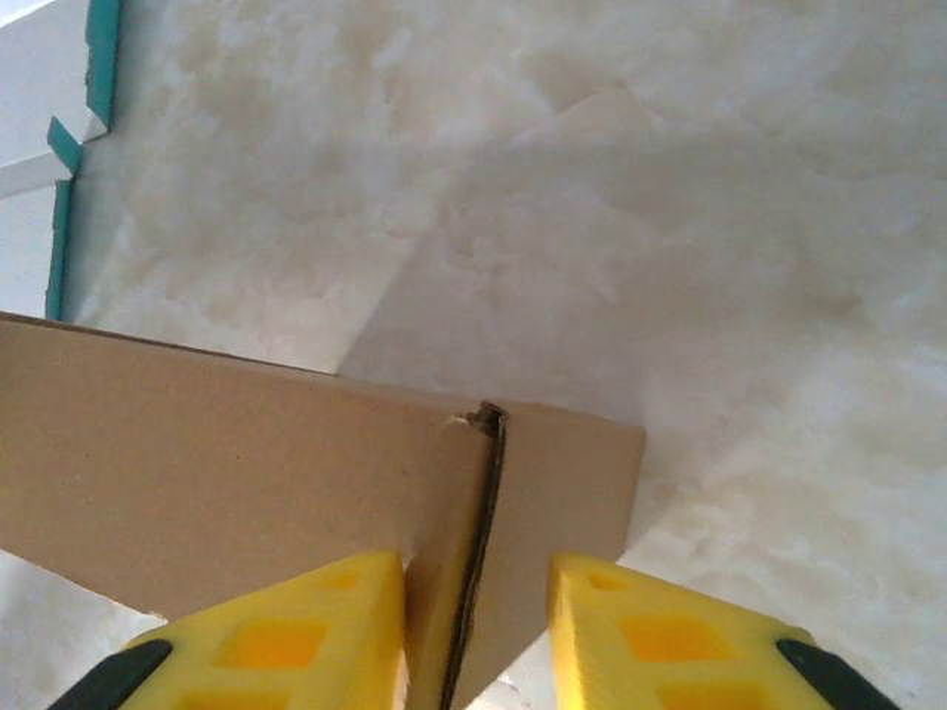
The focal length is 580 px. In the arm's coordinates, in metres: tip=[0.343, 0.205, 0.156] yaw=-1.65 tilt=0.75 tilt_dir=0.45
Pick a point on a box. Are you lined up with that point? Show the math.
Box: at (222, 444)
Spot straight below the gripper: (477, 581)
Offset right in the image ≈ -0.057 m
Offset up in the image ≈ 0.023 m
Image right, in the arm's axes = (cos(yaw), sin(yaw)) = (cos(-1.65), sin(-1.65)) = (-0.079, -0.997)
Image up, in the arm's axes = (-sin(yaw), cos(yaw)) = (0.997, -0.079)
Move = offset right * image right + offset up * image up = -0.057 * (-0.079, -0.997) + 0.023 * (0.997, -0.079) = (0.027, 0.055) m
Target = tip + move = (0.343, 0.205) + (0.027, 0.055) = (0.370, 0.260) m
Distance to move = sqrt(0.027^2 + 0.055^2) = 0.061 m
Lined up (within 0.02 m)? 0.061 >= 0.02, so no
